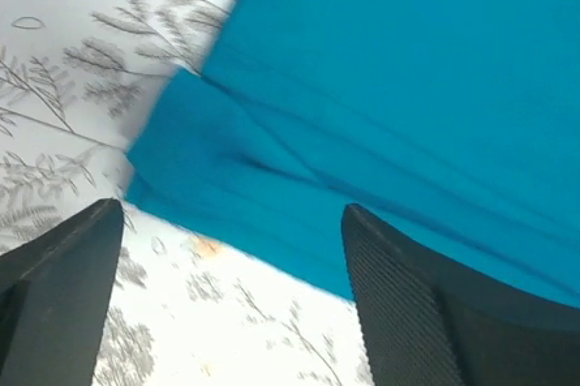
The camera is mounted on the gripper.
1. Is the teal cloth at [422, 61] at a distance of less than 20 centimeters from the tips of the gripper fingers?
yep
